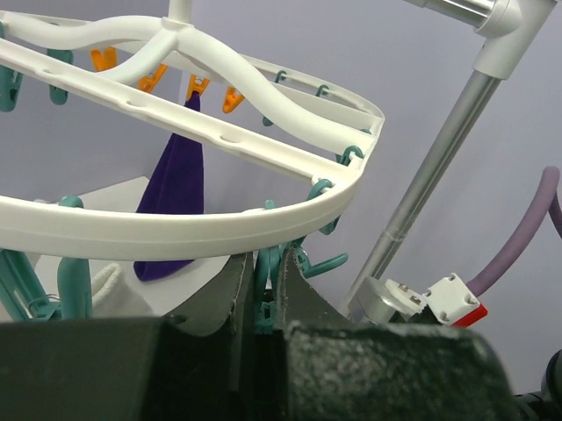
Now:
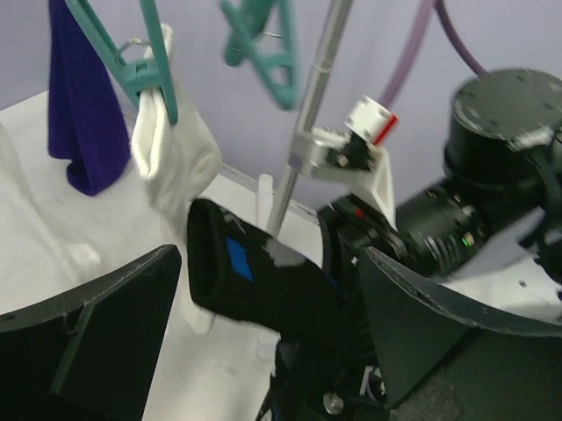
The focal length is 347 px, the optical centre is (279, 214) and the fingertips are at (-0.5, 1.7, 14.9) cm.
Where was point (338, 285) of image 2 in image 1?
out of view
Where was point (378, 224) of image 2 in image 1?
out of view
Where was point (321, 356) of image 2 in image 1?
out of view
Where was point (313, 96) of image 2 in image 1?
[380, 258]
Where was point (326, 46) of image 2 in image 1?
[401, 218]
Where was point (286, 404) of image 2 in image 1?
out of view
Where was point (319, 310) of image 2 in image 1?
out of view
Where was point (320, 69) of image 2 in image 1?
[391, 237]
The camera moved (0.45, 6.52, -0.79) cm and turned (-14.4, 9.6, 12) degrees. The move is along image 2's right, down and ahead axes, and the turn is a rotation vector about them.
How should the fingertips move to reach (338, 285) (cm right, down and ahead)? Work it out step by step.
Same point in image 1: out of view, so can't triangulate
Depth ≈ 23.1 cm
Right of the camera = (x - centre x) × depth / focal length = (338 - 279) × 23.1 / 347 = 3.9 cm
Down from the camera = (y - centre y) × depth / focal length = (285 - 214) × 23.1 / 347 = 4.7 cm
From the fingertips = (right, down, depth) - fingertips = (3.9, 4.7, 23.1) - (-0.5, 1.7, 14.9) = (4.4, 3.0, 8.2) cm
Between the fingers? no
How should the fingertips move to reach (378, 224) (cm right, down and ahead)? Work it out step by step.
Same point in image 1: out of view, so can't triangulate
Depth ≈ 21.5 cm
Right of the camera = (x - centre x) × depth / focal length = (378 - 279) × 21.5 / 347 = 6.1 cm
Down from the camera = (y - centre y) × depth / focal length = (224 - 214) × 21.5 / 347 = 0.6 cm
From the fingertips = (right, down, depth) - fingertips = (6.1, 0.6, 21.5) - (-0.5, 1.7, 14.9) = (6.6, -1.1, 6.6) cm
Between the fingers? no
